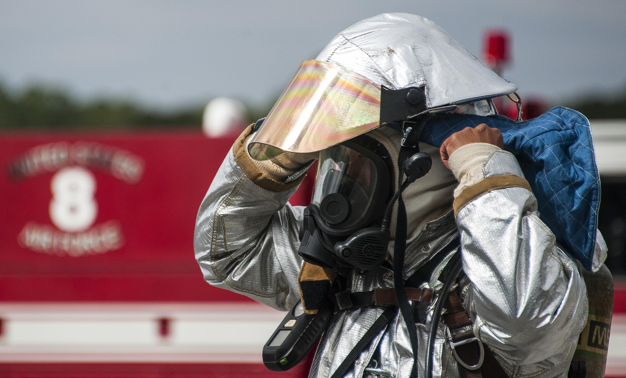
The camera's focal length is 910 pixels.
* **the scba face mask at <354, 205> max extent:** 0.20 meters
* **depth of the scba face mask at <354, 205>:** 1.33 meters
